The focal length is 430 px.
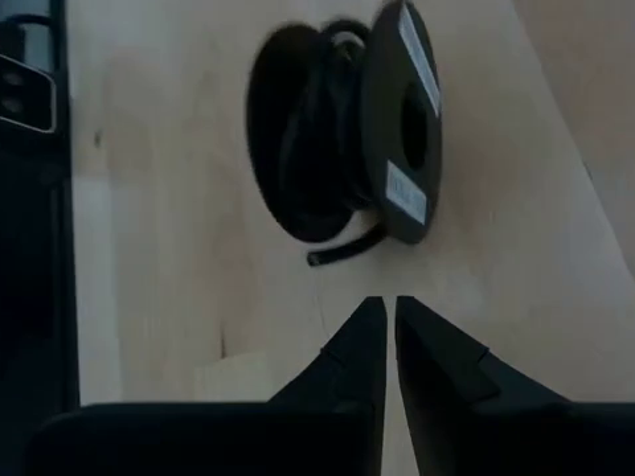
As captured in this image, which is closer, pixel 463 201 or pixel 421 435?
pixel 421 435

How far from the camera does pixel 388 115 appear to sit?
105 mm

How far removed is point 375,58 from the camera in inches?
3.93

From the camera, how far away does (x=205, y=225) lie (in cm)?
19.8

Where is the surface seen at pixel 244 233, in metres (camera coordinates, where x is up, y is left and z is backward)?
(0.002, 0.031, -0.186)

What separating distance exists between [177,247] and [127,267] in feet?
0.112

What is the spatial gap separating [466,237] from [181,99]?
161 mm

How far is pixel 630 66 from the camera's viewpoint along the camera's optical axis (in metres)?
0.121

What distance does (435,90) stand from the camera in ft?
0.435

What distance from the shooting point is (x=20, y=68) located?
260 millimetres

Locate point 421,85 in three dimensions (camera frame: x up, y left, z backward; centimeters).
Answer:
(4.4, -3.0, -12.1)

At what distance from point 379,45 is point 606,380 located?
107 mm

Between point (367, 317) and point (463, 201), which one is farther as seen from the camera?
point (463, 201)

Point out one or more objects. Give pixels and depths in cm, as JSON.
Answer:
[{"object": "labelled disc", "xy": [400, 126], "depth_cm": 11.1}]

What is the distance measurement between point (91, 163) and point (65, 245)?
48mm

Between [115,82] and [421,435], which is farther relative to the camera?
[115,82]

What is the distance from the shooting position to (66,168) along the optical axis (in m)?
0.265

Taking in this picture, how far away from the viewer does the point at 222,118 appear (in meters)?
0.205
